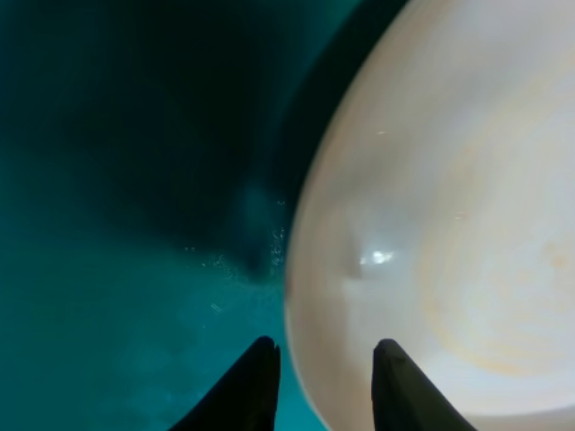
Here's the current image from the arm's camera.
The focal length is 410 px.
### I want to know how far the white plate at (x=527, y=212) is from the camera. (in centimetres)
10.7 centimetres.

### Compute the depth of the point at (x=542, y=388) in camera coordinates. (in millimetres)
138 millimetres.

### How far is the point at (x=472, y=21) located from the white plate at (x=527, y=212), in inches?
2.1 inches.

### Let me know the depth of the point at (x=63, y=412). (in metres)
0.120 metres.

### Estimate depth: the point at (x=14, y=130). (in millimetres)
87 millimetres.

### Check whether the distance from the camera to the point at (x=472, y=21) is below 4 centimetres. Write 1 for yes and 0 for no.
0

